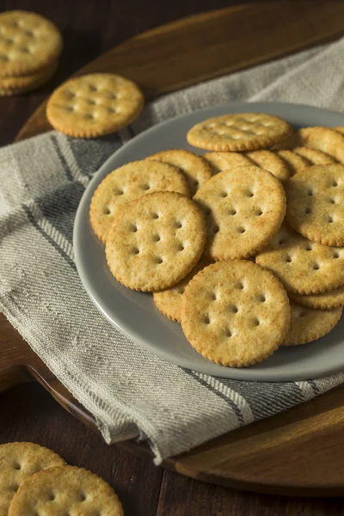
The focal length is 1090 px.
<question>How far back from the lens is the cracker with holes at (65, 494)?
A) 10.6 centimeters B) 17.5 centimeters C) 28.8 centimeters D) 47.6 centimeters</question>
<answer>D)</answer>
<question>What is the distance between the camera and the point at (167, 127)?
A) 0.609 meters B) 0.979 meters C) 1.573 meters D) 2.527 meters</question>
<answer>A)</answer>
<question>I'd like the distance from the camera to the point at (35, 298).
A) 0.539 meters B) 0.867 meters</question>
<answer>A)</answer>
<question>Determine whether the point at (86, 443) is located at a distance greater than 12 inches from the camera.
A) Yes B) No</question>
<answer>A)</answer>
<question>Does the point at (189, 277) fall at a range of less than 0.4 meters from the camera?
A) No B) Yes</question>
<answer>A)</answer>
